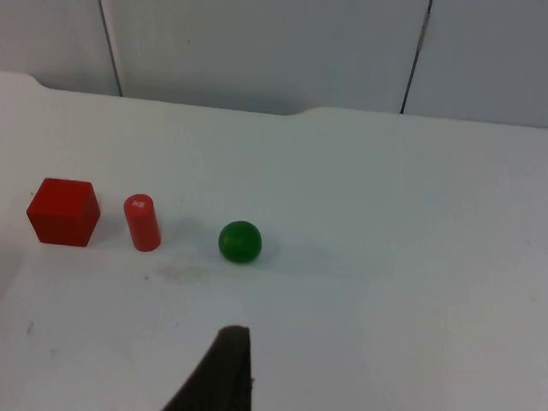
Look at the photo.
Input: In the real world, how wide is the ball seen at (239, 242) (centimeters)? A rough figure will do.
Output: 4 cm
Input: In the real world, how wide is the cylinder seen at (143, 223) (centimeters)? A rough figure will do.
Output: 3 cm
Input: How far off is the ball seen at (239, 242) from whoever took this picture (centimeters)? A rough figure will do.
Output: 52 cm
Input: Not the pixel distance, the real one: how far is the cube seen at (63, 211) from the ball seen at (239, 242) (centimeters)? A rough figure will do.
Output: 18 cm
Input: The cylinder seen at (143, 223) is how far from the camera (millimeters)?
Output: 519 mm
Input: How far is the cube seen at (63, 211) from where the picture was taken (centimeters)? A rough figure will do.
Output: 52 cm
